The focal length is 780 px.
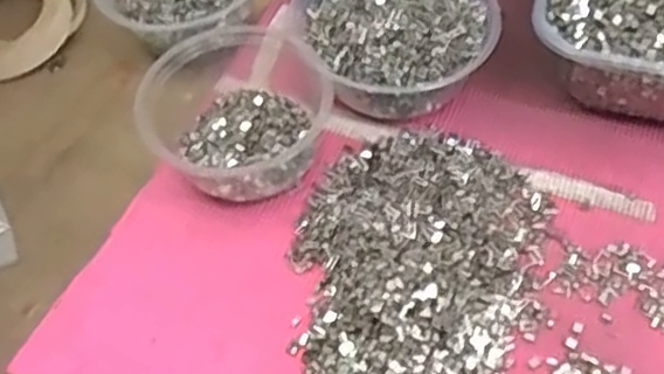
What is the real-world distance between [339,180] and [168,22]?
0.173 m

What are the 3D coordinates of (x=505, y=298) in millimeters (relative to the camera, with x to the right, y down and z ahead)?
(102, 66, 450)

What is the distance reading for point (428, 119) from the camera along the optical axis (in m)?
0.527

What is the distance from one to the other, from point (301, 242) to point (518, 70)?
0.198m

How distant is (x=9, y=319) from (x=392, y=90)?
260 mm

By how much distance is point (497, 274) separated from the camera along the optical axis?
46.0 centimetres

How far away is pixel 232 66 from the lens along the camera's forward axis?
0.571 metres

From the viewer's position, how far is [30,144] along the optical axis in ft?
1.863

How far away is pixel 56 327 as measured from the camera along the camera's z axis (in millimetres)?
476

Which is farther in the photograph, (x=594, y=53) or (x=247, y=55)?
(x=247, y=55)

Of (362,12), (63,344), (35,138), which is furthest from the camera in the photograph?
(35,138)

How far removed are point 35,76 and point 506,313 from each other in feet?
1.241

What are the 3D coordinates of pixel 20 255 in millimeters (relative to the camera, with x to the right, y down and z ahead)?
(-188, 42, 514)

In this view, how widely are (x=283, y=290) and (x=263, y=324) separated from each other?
2.3 cm

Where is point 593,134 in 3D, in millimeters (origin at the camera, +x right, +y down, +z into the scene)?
(179, -36, 517)

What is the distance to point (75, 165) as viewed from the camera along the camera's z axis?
550 mm

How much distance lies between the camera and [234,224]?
50.1 cm

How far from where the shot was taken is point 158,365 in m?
0.458

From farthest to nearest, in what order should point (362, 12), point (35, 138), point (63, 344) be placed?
point (35, 138) > point (362, 12) > point (63, 344)

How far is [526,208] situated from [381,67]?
128 mm

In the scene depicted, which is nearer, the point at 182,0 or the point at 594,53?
the point at 594,53

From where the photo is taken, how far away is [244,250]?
0.491 metres

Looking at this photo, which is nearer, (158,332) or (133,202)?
(158,332)
